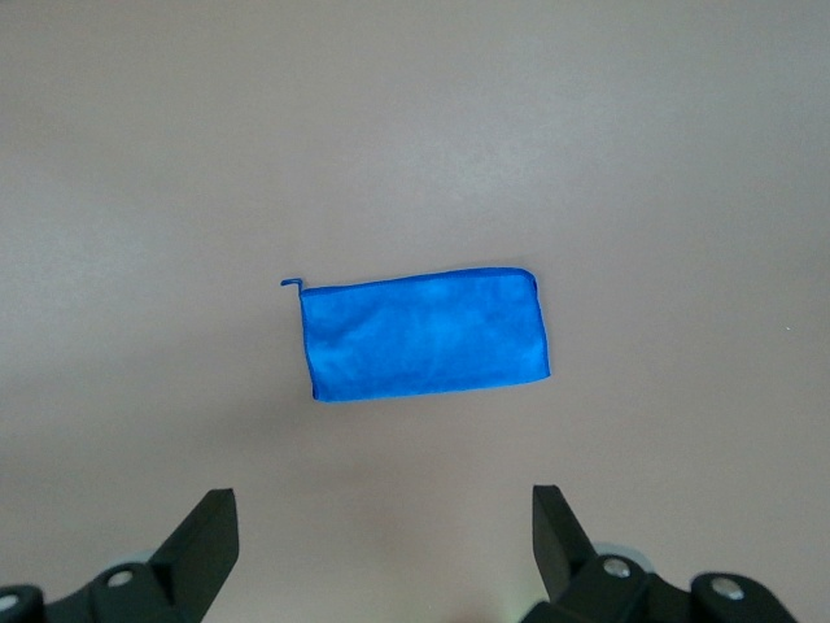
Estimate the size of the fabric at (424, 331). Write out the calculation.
True span ≈ 29.7 cm
Edges: (304, 341), (542, 322)
Span in pixels = √((542 − 304)² + (341 − 322)²) = 239 px
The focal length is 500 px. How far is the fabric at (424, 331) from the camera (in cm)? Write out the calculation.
Depth = focal length × true span ÷ span in pixels = 500 × 29.7 ÷ 239 = 62.1 cm
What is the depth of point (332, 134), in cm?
58.9
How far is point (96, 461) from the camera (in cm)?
66.5
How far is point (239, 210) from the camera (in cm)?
60.6
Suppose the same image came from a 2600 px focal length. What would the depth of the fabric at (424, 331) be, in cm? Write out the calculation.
Depth = focal length × true span ÷ span in pixels = 2600 × 29.7 ÷ 239 = 323.1 cm
